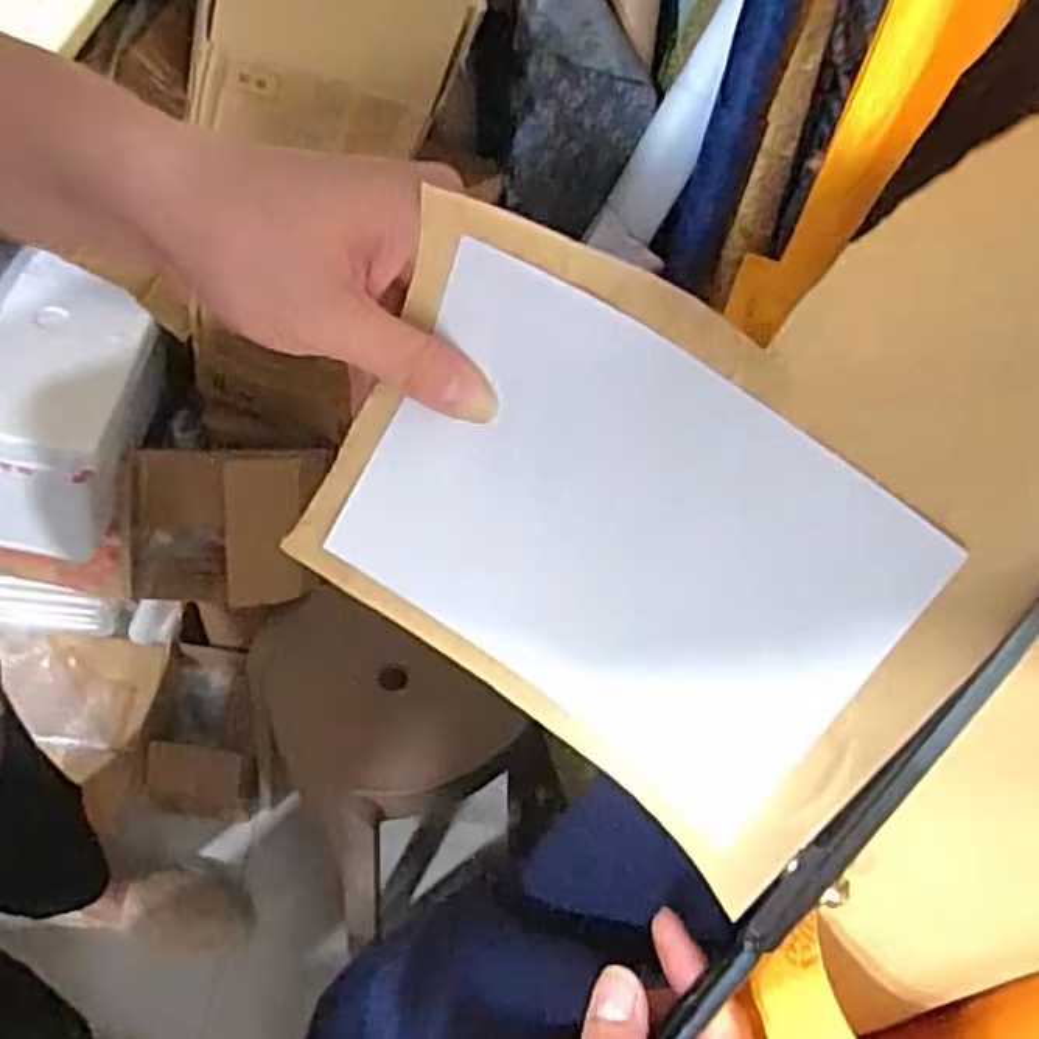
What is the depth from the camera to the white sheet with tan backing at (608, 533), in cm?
29.0
